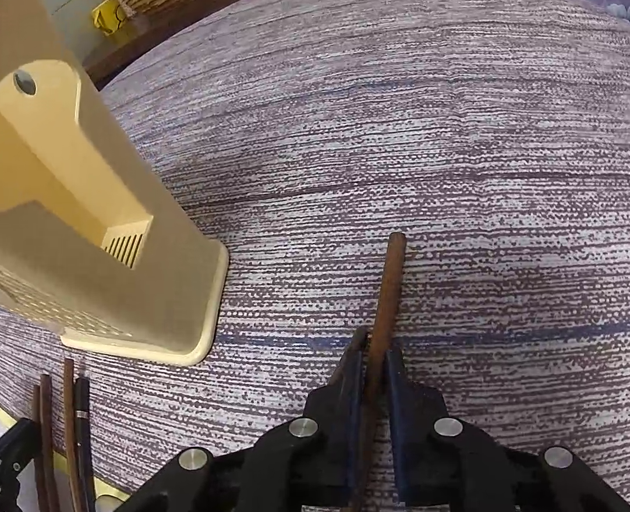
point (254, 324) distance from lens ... 15.2 cm
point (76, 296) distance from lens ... 9.4 cm
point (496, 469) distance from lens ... 5.5 cm
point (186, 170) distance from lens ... 22.4 cm
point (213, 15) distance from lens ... 41.2 cm
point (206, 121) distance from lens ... 24.7 cm
